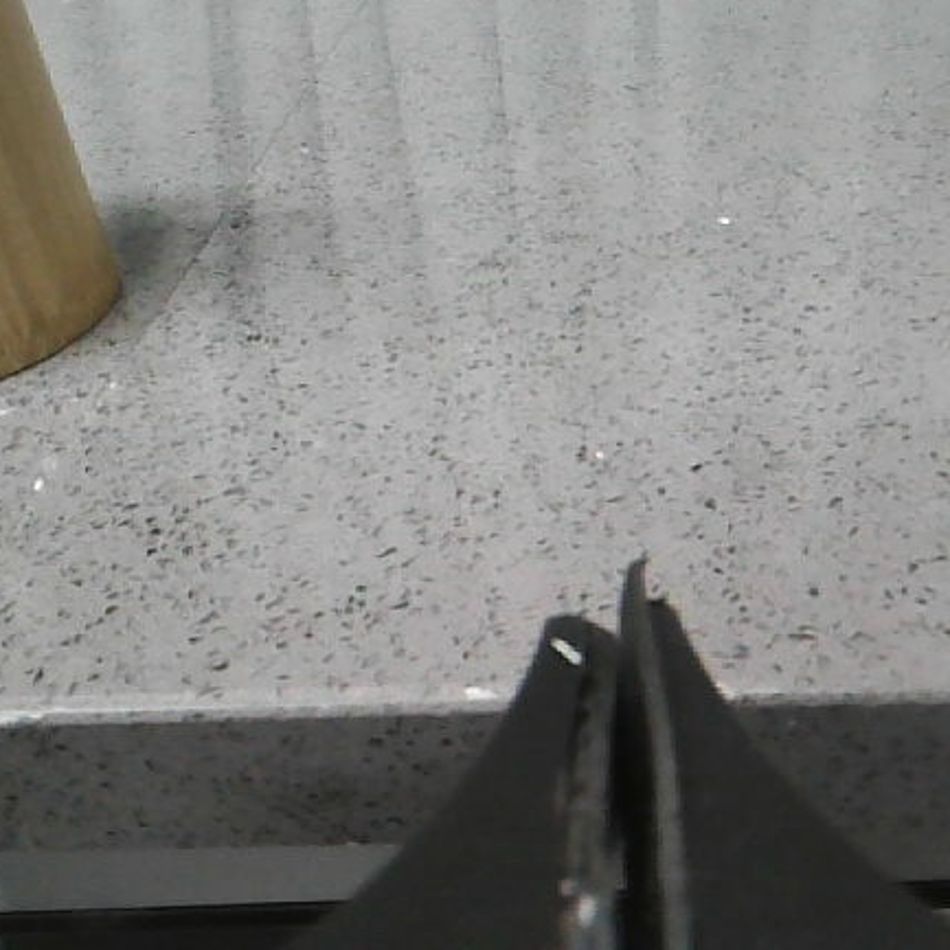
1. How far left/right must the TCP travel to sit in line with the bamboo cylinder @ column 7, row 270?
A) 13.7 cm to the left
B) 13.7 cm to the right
A)
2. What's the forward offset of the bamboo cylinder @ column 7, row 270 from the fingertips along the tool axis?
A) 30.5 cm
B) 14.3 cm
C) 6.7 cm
B)
